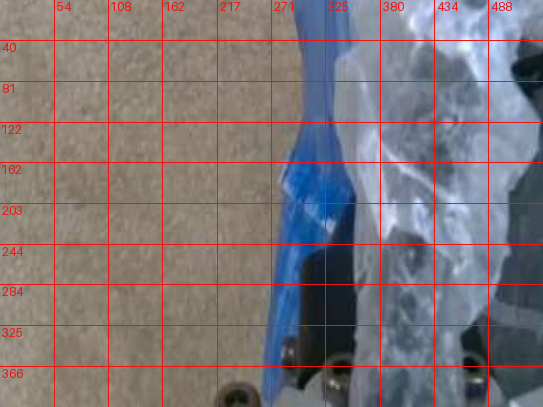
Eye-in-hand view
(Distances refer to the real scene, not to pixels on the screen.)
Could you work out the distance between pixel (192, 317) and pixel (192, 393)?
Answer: It comes to 3.8 centimetres.
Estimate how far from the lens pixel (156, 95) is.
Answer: It's about 36.7 centimetres away.
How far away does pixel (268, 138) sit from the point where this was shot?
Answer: The camera is 35.7 centimetres from pixel (268, 138).
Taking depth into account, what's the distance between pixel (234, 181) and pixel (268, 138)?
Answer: Looks like 3.1 centimetres.
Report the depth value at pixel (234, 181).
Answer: Around 35.9 centimetres.
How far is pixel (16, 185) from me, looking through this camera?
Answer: Roughly 38.0 centimetres.
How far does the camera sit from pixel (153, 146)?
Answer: Its depth is about 36.7 centimetres.
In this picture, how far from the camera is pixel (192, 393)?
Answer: The camera is 35.8 centimetres from pixel (192, 393).
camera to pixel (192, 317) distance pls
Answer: About 35.9 centimetres.
